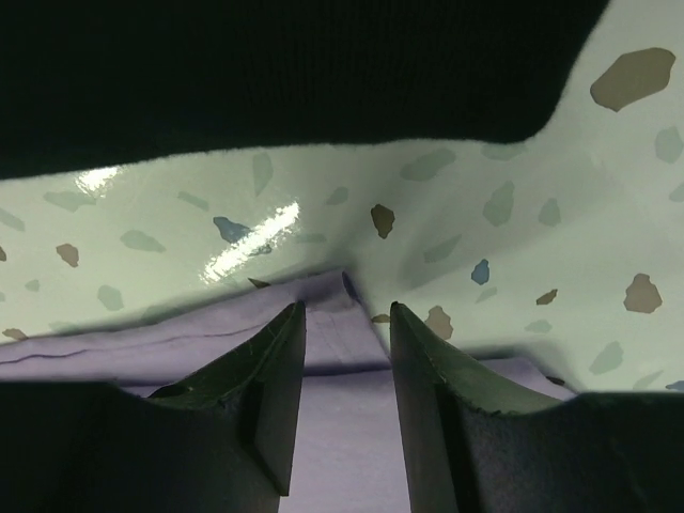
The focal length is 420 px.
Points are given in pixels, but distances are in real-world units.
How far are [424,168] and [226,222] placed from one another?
0.069m

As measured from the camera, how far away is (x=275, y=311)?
166 millimetres

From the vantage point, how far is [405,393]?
110mm

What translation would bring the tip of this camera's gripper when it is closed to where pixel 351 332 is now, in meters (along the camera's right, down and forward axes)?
(0.002, 0.010, 0.020)

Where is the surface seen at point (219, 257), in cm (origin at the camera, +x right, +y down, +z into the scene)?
(-4.8, -0.2, 15.4)

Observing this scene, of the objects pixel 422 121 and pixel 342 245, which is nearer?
pixel 422 121

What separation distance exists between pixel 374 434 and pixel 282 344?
135 mm

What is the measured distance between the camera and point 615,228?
135mm

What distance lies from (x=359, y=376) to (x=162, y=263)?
94mm

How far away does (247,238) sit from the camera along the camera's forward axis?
148 mm

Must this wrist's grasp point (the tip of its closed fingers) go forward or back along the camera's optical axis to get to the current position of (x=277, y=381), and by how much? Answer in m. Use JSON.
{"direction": "back", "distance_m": 0.055}

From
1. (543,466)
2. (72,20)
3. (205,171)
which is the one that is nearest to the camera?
(543,466)

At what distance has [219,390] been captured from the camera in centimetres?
7.5

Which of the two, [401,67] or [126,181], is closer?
[401,67]

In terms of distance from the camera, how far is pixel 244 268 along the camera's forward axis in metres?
0.157

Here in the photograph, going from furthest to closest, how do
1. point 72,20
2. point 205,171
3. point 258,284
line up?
point 258,284 > point 205,171 > point 72,20

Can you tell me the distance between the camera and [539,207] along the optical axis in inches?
5.24

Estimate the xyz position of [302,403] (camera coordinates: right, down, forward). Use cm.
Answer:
(-2.3, 6.7, 20.0)

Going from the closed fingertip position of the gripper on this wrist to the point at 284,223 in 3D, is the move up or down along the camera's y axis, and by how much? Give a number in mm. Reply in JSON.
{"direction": "up", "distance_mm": 31}

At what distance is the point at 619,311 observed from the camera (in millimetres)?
156

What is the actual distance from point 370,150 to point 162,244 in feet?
0.273

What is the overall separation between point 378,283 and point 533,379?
0.265ft

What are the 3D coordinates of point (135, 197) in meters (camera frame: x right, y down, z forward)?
(-0.073, -0.022, 0.141)

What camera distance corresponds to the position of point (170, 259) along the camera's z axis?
15.6 cm

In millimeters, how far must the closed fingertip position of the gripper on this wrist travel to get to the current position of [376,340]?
29

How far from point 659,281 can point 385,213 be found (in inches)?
3.97
